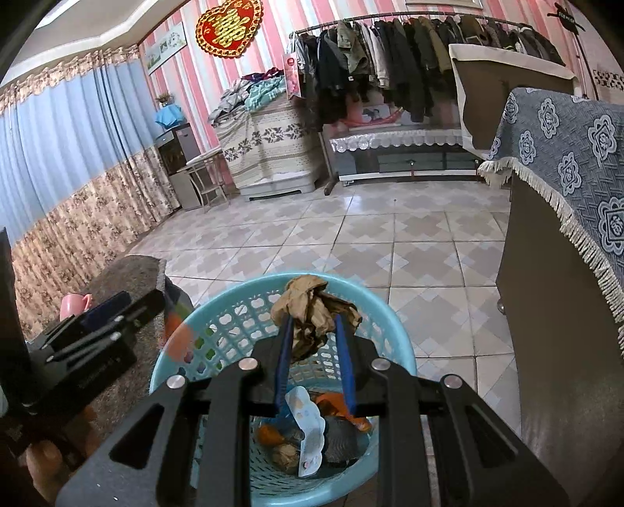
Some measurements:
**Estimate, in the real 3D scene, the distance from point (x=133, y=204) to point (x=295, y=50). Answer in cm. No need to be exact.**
236 centimetres.

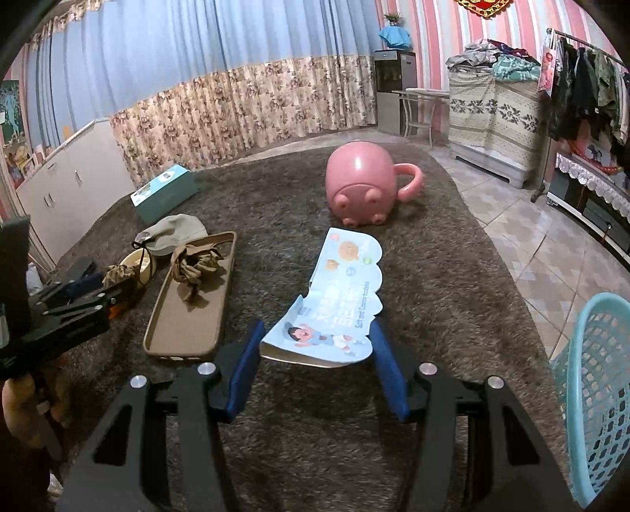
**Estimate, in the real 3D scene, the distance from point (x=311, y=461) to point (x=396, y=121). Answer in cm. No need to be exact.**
285 centimetres.

